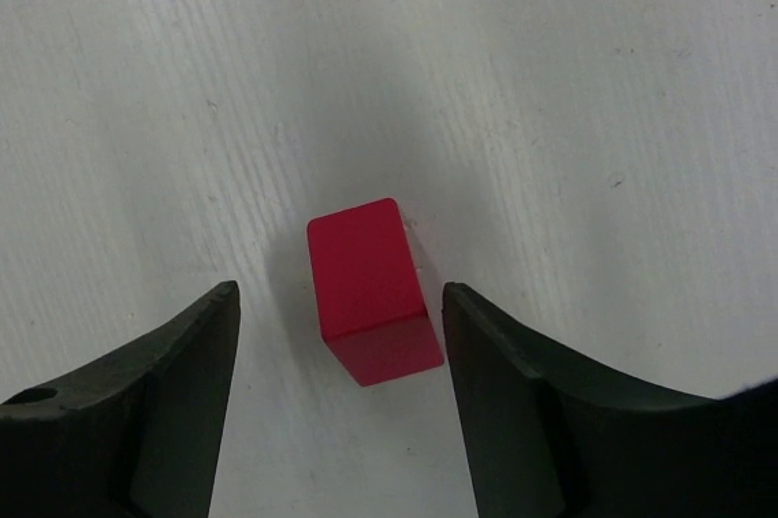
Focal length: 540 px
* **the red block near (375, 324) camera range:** 14 centimeters.
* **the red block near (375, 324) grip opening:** 3 centimeters.
